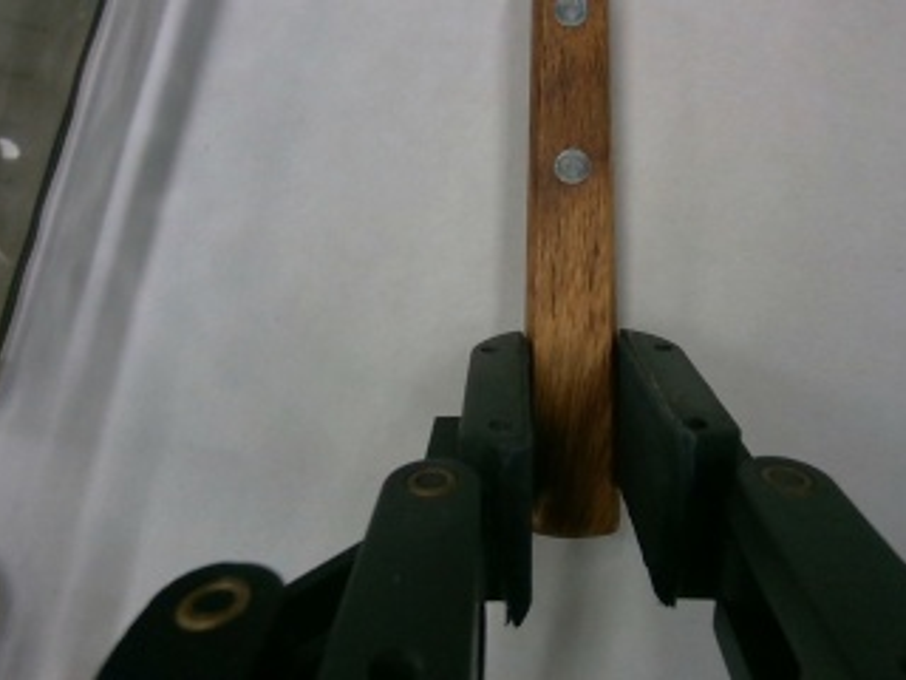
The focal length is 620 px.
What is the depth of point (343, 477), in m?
0.116
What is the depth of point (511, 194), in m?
0.115
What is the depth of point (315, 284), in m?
0.118
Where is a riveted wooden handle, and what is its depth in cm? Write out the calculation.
Location: (567, 290)
Edges: (527, 269), (611, 268)
Size in pixels = sqrt((611 - 527)**2 + (269 - 268)**2) = 84 px
Physical size ~ 1.3 cm
Distance from the camera = focal length * physical size / size in pixels = 620 * 1.3 / 84 = 9.6 cm
